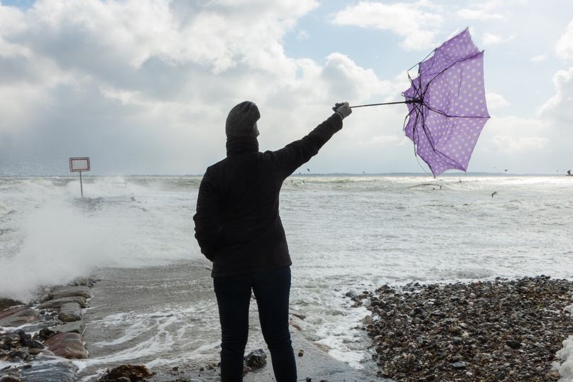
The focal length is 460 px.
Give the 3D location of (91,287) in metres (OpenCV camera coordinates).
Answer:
(-3.51, 1.74, 8.27)

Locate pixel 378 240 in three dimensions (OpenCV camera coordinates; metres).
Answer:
(2.61, 1.40, 13.04)

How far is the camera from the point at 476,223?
17.5 meters

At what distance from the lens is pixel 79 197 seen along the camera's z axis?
1187 inches

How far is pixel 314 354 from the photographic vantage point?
4.93 m

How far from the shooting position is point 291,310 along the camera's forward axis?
6.72 m

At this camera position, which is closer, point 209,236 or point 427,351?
point 209,236

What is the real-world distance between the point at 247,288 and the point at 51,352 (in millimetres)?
3215

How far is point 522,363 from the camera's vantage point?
169 inches

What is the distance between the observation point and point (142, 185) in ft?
162

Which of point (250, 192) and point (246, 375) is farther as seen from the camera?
point (246, 375)

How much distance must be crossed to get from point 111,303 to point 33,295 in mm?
1549

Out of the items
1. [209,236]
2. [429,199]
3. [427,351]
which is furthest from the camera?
[429,199]

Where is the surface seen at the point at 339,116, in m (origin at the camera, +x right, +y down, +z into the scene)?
(0.38, -0.53, 3.35)

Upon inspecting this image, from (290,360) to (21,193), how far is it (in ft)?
110

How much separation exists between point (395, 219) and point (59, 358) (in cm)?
1558

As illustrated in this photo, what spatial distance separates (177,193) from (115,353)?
33.0 metres

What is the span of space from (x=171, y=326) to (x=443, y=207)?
68.6ft

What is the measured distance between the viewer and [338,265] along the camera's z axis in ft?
32.2

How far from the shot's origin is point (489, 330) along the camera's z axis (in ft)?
17.1

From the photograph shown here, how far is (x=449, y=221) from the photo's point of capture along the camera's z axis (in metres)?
18.1

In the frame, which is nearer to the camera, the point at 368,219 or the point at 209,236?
the point at 209,236

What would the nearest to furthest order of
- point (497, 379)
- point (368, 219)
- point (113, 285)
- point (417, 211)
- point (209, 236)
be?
point (209, 236), point (497, 379), point (113, 285), point (368, 219), point (417, 211)
